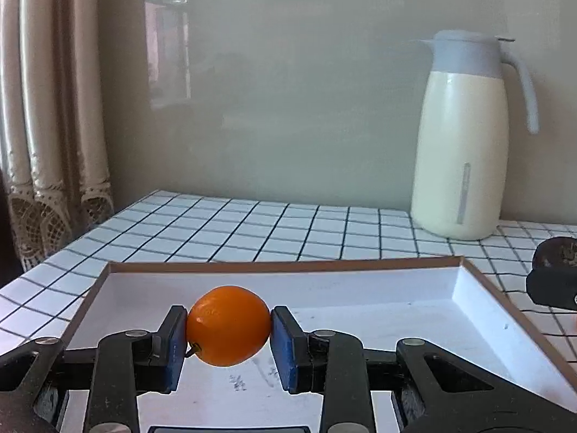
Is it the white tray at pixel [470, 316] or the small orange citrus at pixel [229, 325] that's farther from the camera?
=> The white tray.
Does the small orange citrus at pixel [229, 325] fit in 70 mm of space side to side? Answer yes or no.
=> Yes.
